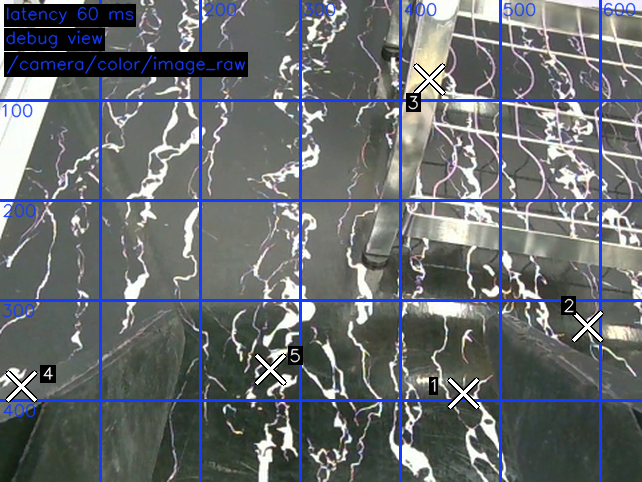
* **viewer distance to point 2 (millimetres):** 411
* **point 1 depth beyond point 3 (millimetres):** 87
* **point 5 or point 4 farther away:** point 5
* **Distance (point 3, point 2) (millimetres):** 255
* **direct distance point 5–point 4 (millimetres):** 297
